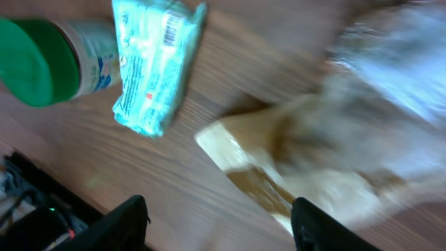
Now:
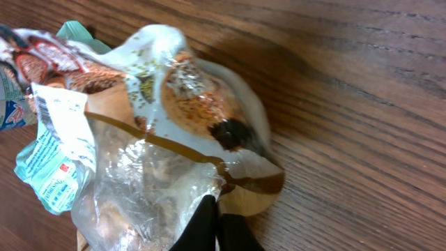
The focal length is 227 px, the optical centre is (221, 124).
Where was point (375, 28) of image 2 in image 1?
out of view
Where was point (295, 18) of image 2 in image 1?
out of view
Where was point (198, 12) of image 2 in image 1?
out of view
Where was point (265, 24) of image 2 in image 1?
out of view
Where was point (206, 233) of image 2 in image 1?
on the gripper
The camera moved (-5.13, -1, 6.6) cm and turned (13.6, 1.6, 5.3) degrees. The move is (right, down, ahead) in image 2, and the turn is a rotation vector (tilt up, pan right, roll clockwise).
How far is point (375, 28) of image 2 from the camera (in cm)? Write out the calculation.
In image 1: out of view, so can't triangulate
Depth by eye ≈ 9.8 cm
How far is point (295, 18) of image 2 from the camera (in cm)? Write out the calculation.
In image 1: out of view, so can't triangulate
Depth by eye ≈ 10.8 cm
